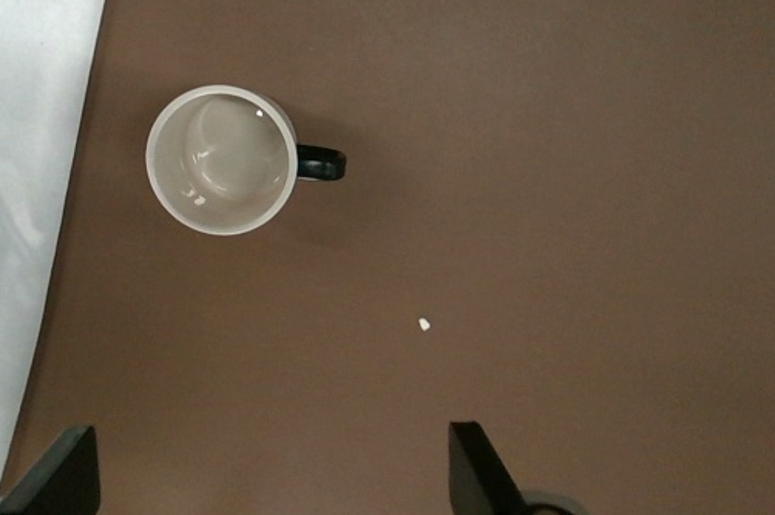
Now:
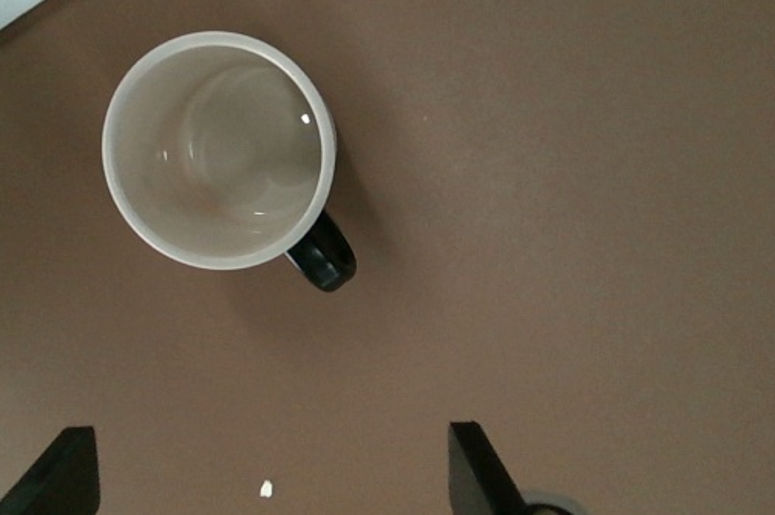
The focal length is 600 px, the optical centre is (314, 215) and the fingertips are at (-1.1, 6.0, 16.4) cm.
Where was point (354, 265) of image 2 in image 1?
[342, 154]
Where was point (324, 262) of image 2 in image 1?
[323, 165]
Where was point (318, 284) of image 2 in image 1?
[331, 178]
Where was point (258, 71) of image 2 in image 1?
[206, 107]
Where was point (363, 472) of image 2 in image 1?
[466, 265]
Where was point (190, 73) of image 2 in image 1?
[175, 135]
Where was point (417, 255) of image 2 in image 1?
[375, 120]
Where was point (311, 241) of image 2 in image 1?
[303, 160]
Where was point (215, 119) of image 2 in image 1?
[208, 152]
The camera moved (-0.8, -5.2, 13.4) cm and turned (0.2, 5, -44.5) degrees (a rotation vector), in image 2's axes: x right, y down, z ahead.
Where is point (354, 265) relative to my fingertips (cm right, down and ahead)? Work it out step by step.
Match in image 1: (342, 154)
Lens distortion: small
With the camera's turn undone = (342, 154) rotated by (-0.2, -5, 44.5) degrees = (329, 174)
Disparity in y = 174 − 265 = -91 px
Pixels from centre = 174 − 215 = -41 px
Depth = (focal length × move down − pixels from centre × move ahead) / disparity = (600 × (-5.2) − (-41) × 13.4) / (-91) = (-3120 − (-549.4)) / (-91) = -2570.6 / (-91) = 28.2 cm
Right of the camera = (x − centre x) × depth / focal length = (354 − 314) × 28.2 / 600 = 1.9 cm
Down from the camera = (y − centre y) × depth / focal length = (265 − 215) × 28.2 / 600 = 2.4 cm
From the fingertips = (right, down, depth) − fingertips = (1.9, 2.4, 28.2) − (-1.1, 6.0, 16.4) = (3.0, -3.6, 11.8) cm
If I closed now, would that point be between the fingertips? no
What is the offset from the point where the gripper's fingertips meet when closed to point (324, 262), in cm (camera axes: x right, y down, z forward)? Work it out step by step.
Match in image 1: (323, 165)
Lens distortion: small
With the camera's turn undone = (323, 165) rotated by (-0.2, -5, 44.5) degrees = (307, 168)
Disparity in y = 168 − 262 = -94 px
Pixels from centre = 168 − 215 = -47 px
Depth = (focal length × move down − pixels from centre × move ahead) / disparity = (600 × (-5.2) − (-47) × 13.4) / (-94) = (-3120 − (-629.8)) / (-94) = -2490.2 / (-94) = 26.5 cm
Right of the camera = (x − centre x) × depth / focal length = (324 − 314) × 26.5 / 600 = 0.4 cm
Down from the camera = (y − centre y) × depth / focal length = (262 − 215) × 26.5 / 600 = 2.1 cm
From the fingertips = (right, down, depth) − fingertips = (0.4, 2.1, 26.5) − (-1.1, 6.0, 16.4) = (1.5, -3.9, 10.1) cm
If I closed now, would that point be between the fingertips? no
